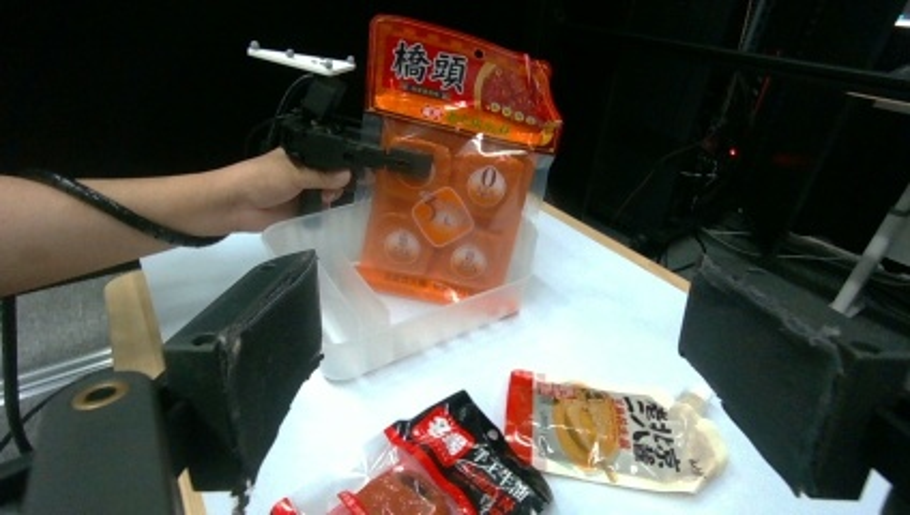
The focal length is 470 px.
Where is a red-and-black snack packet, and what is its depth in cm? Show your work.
Pixel: (449, 436)
Opposite edges: (445, 488), (503, 433)
Span in the image = sqrt((503 - 445)^2 + (488 - 433)^2) = 80 px
Physical span ≈ 5.8 cm
Distance = focal length * physical span / span in the image = 470 * 5.8 / 80 = 34.1 cm
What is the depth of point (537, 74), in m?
0.428
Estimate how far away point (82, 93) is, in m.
0.919
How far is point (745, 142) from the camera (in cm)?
187.3
